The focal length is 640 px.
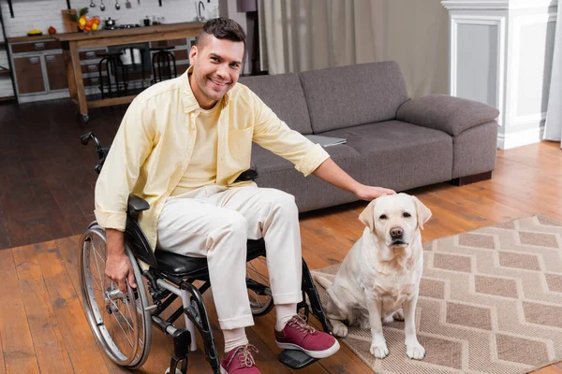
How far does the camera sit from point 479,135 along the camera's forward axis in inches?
141

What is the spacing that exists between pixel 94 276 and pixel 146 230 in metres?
0.90

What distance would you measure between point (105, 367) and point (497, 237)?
1807 millimetres

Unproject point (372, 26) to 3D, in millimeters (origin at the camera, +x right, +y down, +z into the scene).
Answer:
(840, -1478, 5910)

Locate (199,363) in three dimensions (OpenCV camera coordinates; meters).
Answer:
(-0.27, 0.57, 2.08)

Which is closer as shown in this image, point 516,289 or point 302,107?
point 516,289

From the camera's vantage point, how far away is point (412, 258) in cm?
192

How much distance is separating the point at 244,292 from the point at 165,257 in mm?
262

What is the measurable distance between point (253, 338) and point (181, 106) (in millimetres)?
842

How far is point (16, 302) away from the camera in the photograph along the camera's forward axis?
260 centimetres

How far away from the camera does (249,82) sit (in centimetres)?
353

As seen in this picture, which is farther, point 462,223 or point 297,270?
point 462,223

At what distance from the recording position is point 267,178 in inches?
124

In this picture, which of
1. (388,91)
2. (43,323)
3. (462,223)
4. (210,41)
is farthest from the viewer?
(388,91)

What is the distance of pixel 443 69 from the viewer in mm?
5348

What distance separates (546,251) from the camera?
2752mm

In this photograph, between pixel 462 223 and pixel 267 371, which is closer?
pixel 267 371

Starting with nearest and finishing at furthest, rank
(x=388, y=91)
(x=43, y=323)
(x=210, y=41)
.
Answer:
(x=210, y=41) → (x=43, y=323) → (x=388, y=91)

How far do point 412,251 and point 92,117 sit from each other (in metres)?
5.43

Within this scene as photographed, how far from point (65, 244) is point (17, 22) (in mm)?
5969

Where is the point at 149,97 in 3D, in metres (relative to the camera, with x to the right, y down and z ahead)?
(-0.39, -0.27, 1.92)

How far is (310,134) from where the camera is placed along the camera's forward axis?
12.0ft

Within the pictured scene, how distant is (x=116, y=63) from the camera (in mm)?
7668
